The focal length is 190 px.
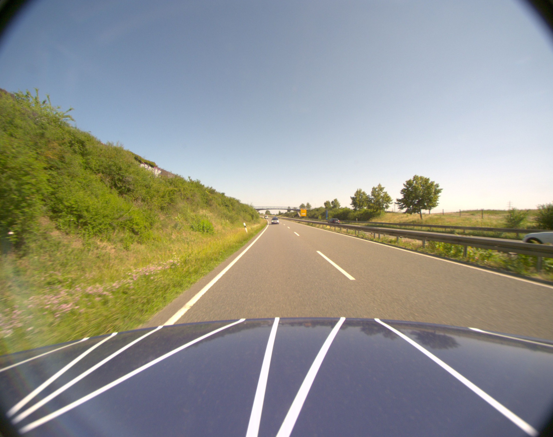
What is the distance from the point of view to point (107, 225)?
26.6 feet

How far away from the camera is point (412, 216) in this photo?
35773 mm

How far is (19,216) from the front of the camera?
16.2 ft

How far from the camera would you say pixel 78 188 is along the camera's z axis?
862 cm

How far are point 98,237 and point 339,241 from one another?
40.2ft

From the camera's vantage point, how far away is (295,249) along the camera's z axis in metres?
10.2

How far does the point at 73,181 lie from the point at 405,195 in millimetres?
39048

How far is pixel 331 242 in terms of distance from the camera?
41.1ft

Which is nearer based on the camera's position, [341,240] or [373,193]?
[341,240]

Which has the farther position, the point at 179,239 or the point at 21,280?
the point at 179,239

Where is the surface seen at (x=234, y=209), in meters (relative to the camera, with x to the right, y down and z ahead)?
(-10.58, -2.77, 47.25)

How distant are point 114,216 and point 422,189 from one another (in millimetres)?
38070

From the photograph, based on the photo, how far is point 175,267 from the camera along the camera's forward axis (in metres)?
5.62

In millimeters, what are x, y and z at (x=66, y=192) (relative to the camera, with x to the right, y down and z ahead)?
(-8389, -1131, 7721)

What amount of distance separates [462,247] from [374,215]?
41795mm

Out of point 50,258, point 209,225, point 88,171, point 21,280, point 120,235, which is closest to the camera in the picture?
point 21,280

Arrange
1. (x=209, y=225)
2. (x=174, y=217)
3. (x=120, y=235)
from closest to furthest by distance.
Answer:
(x=120, y=235)
(x=174, y=217)
(x=209, y=225)

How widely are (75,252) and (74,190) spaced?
2.54m

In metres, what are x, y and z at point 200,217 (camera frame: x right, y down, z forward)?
(-8.14, -0.38, 20.49)

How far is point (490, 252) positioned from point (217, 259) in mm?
8945

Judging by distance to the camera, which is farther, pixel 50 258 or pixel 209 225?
pixel 209 225

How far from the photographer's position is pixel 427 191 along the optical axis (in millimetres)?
30113

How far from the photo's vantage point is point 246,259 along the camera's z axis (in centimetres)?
806
